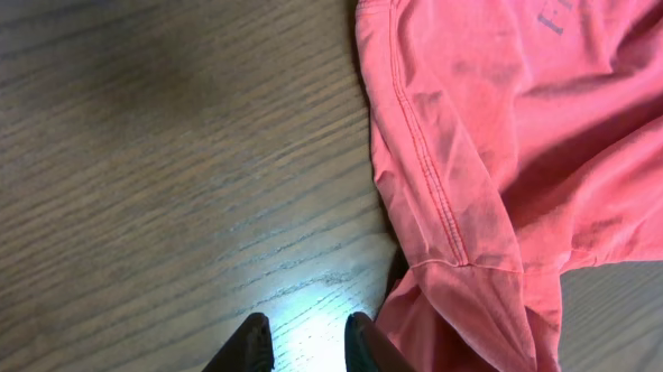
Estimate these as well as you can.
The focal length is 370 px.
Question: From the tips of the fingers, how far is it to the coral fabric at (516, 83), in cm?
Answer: 22.9 centimeters

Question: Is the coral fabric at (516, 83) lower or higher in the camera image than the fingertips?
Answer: higher

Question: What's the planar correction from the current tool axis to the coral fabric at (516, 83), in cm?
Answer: right: 13.8 centimeters, then up: 3.8 centimeters

